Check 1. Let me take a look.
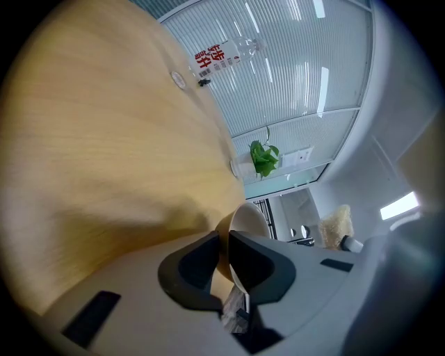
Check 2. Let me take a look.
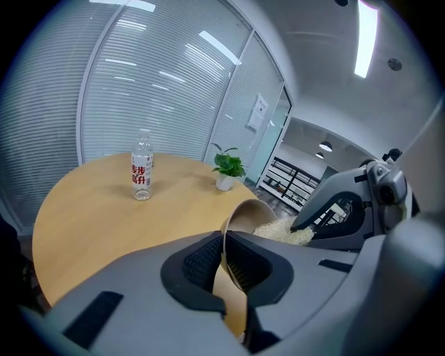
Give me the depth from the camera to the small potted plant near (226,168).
Roughly 49.8 centimeters.
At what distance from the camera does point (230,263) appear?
Roughly 9.4 centimeters.
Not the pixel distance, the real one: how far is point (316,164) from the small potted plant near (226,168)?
Roughly 379.4 centimeters.
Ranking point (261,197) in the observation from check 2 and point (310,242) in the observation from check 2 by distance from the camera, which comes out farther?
Point (261,197) in the observation from check 2.
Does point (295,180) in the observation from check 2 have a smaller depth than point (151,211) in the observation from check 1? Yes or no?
No.
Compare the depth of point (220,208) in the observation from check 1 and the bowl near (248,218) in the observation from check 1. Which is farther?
Point (220,208) in the observation from check 1.
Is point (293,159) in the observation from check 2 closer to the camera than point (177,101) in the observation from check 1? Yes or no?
No.
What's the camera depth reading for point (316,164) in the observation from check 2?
Roughly 274.7 centimeters.
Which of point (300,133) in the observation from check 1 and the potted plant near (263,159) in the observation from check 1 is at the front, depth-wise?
The potted plant near (263,159) in the observation from check 1.
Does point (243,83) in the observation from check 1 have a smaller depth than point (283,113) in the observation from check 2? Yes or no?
Yes.
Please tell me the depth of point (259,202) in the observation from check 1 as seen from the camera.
Roughly 269.5 centimeters.
